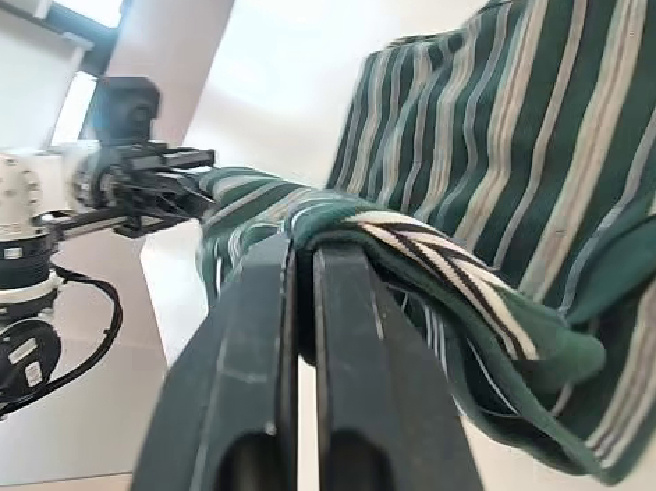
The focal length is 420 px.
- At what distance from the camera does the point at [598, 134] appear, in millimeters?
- About 182 mm.
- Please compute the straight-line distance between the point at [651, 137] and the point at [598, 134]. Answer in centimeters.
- About 1.9 cm.
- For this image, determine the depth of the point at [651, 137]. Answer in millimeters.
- About 166 mm.
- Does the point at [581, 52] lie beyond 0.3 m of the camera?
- No.
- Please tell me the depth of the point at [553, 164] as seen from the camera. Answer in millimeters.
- About 197 mm.
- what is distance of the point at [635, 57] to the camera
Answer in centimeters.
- About 17.2 cm.
